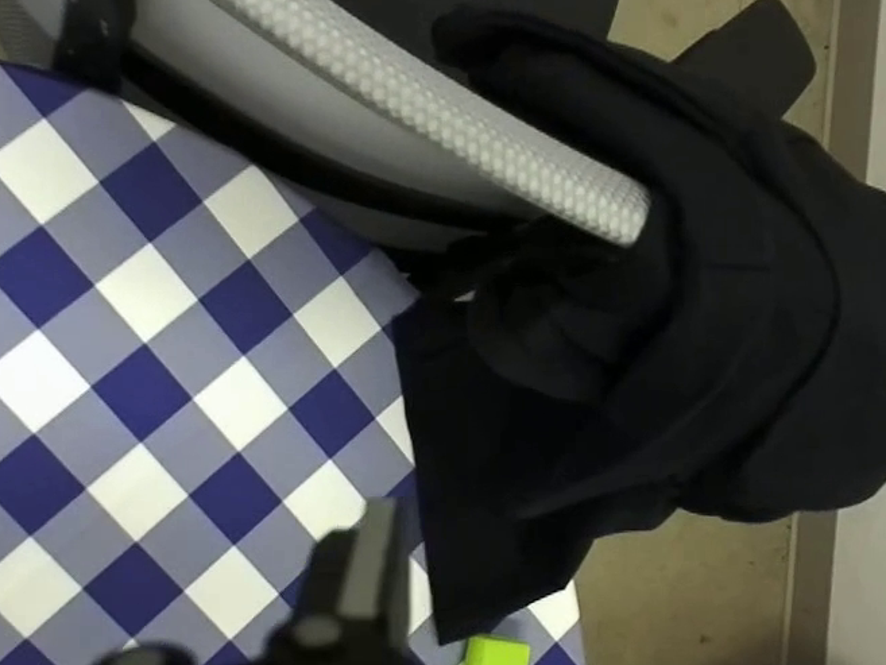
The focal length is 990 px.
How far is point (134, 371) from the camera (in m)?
0.605
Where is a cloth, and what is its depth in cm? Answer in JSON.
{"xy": [714, 371], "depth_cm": 32.4}
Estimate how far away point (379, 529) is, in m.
0.144
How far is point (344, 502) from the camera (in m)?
0.666
